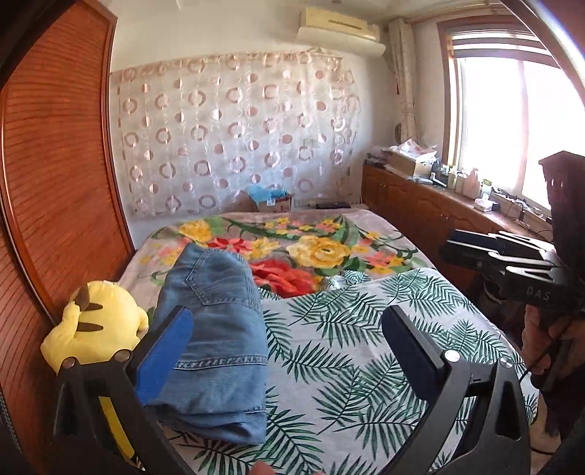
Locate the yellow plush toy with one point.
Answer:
[97, 322]

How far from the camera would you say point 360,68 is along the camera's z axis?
161.0 centimetres

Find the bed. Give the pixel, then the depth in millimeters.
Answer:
[384, 234], 1253 millimeters

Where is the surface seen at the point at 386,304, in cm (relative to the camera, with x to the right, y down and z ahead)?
(19.8, 11.8, 41.2)

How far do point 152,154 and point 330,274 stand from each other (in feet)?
5.677

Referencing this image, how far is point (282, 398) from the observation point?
0.840ft

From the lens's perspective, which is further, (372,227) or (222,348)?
(372,227)

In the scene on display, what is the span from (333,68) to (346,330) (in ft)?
7.129

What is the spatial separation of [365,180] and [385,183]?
0.299m

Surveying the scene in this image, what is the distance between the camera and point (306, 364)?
305 mm

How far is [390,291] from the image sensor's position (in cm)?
44.8

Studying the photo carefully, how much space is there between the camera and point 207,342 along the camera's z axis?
227 mm

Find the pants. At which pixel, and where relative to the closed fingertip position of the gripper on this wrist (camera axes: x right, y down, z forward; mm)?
[216, 329], offset (-82, 63, 110)

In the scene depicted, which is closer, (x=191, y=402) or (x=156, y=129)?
(x=191, y=402)

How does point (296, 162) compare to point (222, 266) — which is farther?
point (296, 162)

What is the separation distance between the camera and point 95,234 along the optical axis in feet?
2.237

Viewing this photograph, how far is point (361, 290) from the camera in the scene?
1.486 feet

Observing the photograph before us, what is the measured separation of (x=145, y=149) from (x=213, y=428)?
2039 mm

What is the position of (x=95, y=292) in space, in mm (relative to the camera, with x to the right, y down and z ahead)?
(-506, 126, 428)

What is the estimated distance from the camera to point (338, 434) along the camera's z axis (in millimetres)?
203
